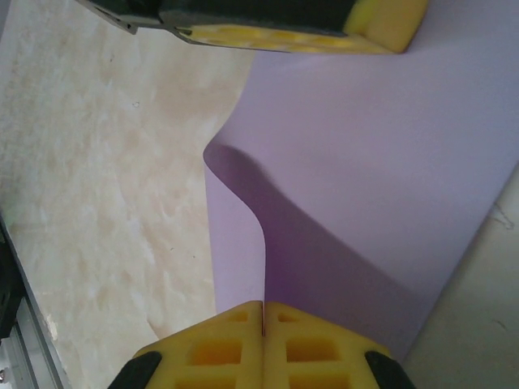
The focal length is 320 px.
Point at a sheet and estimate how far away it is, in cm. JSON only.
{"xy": [365, 162], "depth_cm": 9.7}
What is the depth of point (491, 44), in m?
0.081
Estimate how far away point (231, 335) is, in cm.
7.1
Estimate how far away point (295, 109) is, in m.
0.116
